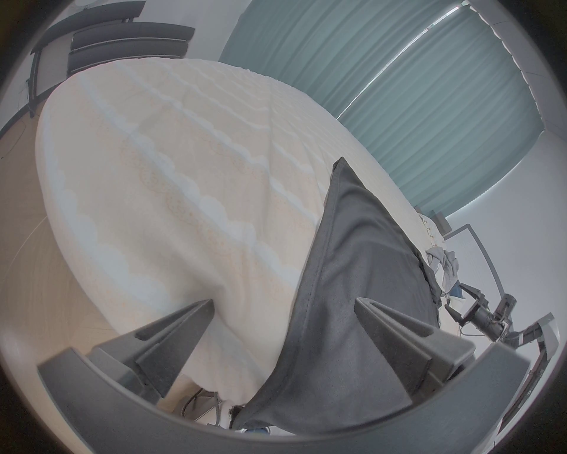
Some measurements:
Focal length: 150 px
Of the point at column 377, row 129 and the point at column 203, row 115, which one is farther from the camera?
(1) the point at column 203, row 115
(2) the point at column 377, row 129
(2)

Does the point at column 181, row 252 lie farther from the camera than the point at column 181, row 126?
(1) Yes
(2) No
(2)

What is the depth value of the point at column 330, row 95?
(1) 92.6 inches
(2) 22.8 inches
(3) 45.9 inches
(3)

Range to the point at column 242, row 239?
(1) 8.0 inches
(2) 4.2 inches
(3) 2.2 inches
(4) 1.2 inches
(2)

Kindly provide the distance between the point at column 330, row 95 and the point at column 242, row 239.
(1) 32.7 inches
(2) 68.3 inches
(2)

